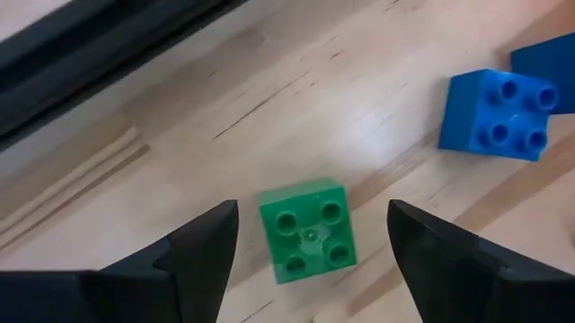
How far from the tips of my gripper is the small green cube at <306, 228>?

0.8 centimetres

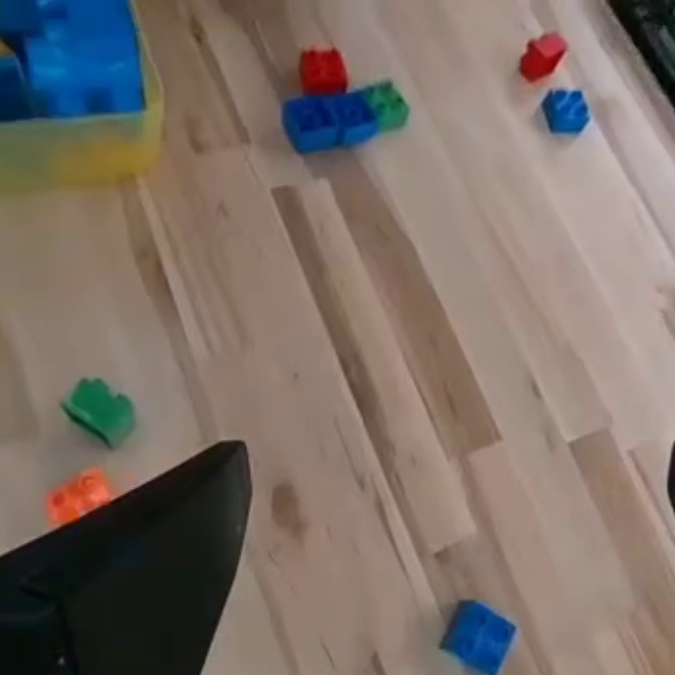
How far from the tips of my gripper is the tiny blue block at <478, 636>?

29.7 centimetres

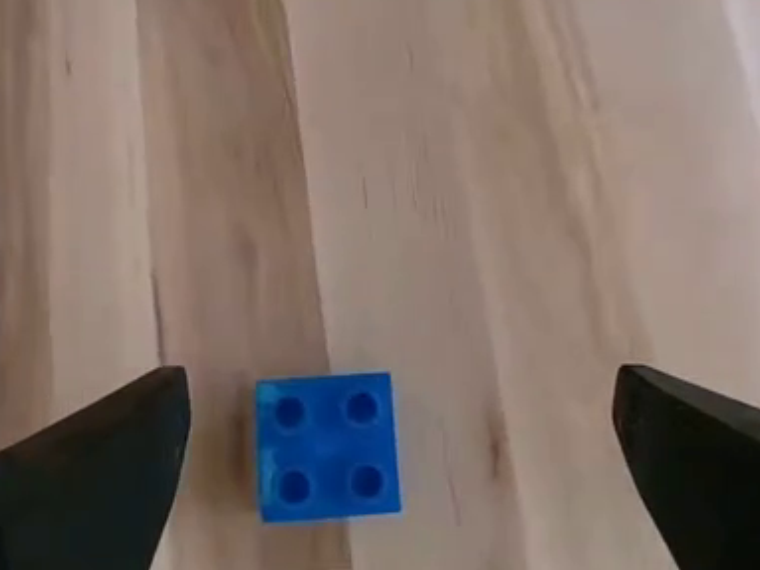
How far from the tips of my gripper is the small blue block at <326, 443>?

4.1 centimetres

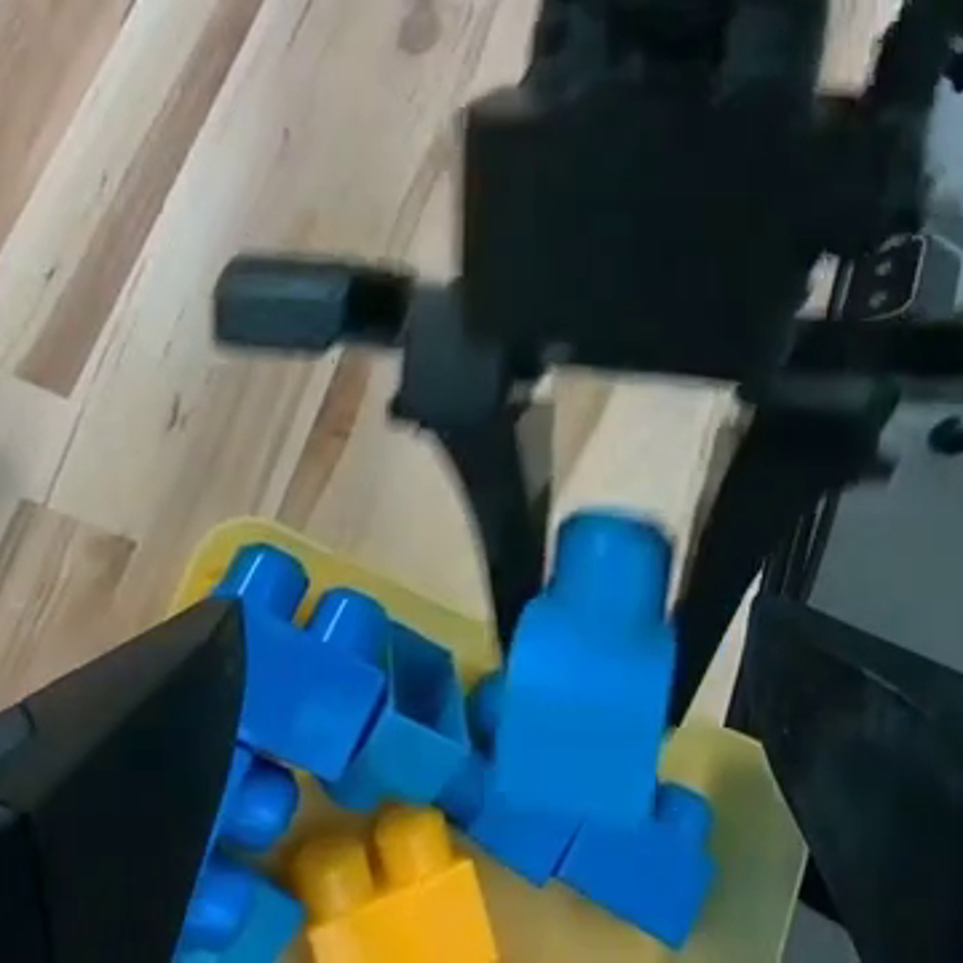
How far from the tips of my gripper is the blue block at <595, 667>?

7.7 centimetres

